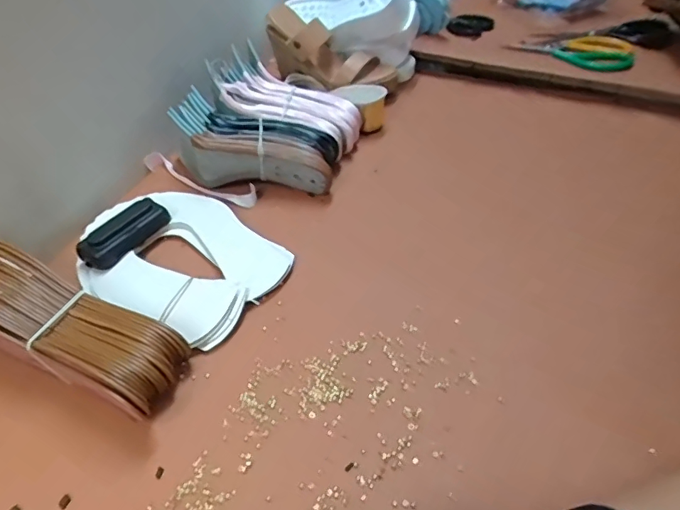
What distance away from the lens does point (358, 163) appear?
0.716 meters

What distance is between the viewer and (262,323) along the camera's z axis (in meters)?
0.516

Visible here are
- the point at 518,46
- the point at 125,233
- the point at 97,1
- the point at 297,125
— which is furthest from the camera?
the point at 97,1

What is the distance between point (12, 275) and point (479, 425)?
45.4 cm

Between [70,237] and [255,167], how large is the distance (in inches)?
9.47

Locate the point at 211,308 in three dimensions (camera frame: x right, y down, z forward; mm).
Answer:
(-133, 56, 515)

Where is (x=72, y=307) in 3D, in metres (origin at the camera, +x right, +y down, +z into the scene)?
(-0.253, 0.050, 0.471)

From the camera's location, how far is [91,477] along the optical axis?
0.421 metres

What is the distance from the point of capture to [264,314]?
52.3 cm

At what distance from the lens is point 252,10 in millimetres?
1225

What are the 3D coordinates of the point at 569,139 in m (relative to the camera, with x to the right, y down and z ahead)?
(0.383, -0.194, 0.833)

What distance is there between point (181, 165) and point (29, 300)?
305 millimetres

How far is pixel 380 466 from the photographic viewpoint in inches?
16.20

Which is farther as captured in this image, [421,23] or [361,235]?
[421,23]

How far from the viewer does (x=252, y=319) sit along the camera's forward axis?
52.1cm

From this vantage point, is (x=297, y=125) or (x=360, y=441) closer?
(x=360, y=441)

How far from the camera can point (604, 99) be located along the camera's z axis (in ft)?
2.429

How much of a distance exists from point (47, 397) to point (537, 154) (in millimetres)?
819

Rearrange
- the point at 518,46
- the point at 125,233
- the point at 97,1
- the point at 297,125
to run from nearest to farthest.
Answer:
the point at 125,233
the point at 297,125
the point at 518,46
the point at 97,1

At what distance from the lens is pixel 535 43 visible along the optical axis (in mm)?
823

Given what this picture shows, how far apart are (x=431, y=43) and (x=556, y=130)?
262 mm

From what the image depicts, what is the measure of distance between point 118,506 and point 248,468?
0.351 feet

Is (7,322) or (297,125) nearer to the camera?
(7,322)
